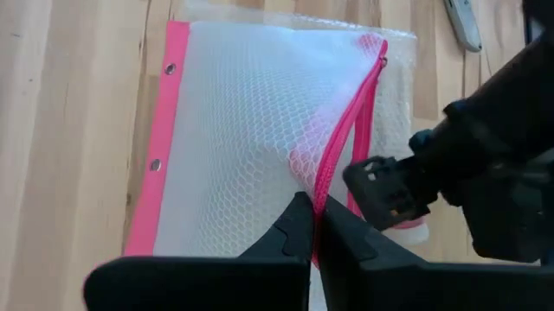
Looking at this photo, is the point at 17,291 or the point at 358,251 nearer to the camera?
the point at 358,251

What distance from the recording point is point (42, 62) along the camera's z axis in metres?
0.278

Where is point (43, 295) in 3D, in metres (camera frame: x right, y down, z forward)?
(-0.216, 0.126, 0.254)

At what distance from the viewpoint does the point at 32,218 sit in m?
0.259

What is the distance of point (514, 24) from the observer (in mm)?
484

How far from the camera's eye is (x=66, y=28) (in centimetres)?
28.7

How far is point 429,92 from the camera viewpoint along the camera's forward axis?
1.351 ft

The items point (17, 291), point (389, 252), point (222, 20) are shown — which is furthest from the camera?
point (222, 20)

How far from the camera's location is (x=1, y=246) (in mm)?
251

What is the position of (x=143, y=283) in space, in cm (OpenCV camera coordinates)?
(-1.7, 1.6, 3.5)

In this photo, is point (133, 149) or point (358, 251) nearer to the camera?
point (358, 251)

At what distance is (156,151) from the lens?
29.3cm

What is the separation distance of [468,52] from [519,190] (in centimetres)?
35.8

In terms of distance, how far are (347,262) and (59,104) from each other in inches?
12.93

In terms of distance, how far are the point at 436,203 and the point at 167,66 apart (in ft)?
1.278

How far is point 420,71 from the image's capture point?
0.411 meters

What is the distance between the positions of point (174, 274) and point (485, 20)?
24.04 inches

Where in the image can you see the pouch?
[251, 130]
